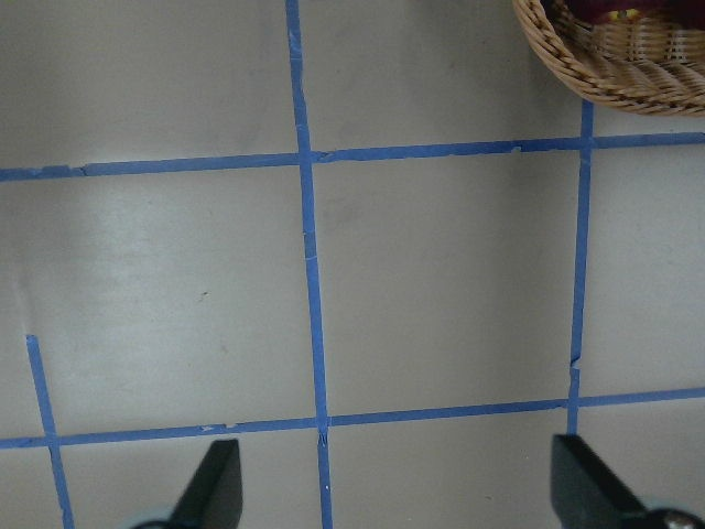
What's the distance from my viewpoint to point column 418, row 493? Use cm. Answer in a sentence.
In camera coordinates, point column 418, row 493 has a depth of 49.4 cm.
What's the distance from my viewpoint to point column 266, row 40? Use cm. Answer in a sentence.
In camera coordinates, point column 266, row 40 has a depth of 39.7 cm.
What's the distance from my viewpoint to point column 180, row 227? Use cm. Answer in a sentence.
In camera coordinates, point column 180, row 227 has a depth of 42.5 cm.
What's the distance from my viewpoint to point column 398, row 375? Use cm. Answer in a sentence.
In camera coordinates, point column 398, row 375 has a depth of 46.6 cm.
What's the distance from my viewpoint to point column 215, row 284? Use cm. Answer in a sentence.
In camera coordinates, point column 215, row 284 has a depth of 43.7 cm.
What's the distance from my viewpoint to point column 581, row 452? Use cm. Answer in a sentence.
In camera coordinates, point column 581, row 452 has a depth of 13.1 cm.
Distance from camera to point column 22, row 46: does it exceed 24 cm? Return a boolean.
true
